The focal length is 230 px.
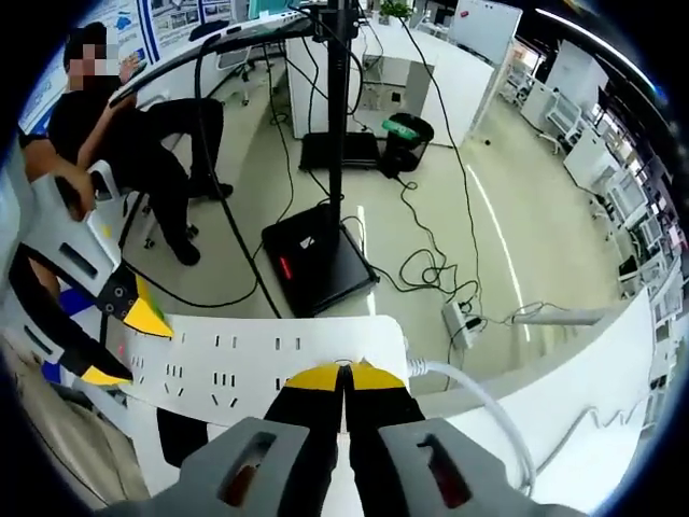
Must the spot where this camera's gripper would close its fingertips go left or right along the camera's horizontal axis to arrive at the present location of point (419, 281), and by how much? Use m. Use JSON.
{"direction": "right", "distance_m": 0.320}

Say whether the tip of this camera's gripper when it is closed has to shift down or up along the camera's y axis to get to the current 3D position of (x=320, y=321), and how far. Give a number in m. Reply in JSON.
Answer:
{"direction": "up", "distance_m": 0.019}

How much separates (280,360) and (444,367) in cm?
10.4

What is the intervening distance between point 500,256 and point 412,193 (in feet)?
2.002

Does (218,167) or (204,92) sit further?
(204,92)

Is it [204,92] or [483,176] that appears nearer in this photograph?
[483,176]

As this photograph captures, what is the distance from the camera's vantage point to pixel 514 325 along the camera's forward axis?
873mm

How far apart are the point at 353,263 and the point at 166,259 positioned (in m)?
1.039

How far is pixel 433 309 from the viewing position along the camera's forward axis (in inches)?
35.72

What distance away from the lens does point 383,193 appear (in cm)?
117.5

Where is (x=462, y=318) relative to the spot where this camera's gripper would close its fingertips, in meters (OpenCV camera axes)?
(0.458, 0.169, 0.665)

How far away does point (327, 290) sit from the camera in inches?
34.50

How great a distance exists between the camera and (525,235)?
3.671 feet

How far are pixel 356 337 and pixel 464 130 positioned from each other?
67.75 inches

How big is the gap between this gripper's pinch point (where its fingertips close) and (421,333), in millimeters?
832

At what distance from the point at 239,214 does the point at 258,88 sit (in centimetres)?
186.4

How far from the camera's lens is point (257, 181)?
120.9 centimetres

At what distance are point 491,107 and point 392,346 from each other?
11.384ft

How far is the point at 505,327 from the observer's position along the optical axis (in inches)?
34.17

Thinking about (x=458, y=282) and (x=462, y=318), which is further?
(x=458, y=282)

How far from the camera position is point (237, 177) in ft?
4.034

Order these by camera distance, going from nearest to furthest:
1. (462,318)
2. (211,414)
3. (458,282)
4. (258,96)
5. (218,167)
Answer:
(211,414)
(462,318)
(458,282)
(218,167)
(258,96)

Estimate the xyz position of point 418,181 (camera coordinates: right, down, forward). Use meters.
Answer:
(0.438, -0.473, 1.230)

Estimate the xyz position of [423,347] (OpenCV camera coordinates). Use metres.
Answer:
(0.325, 0.349, 0.839)

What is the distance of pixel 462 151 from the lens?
4.661 ft

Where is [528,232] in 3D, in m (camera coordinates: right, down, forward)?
(1.223, -0.197, 1.131)

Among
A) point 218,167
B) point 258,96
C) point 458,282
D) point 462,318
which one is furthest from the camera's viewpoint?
point 258,96
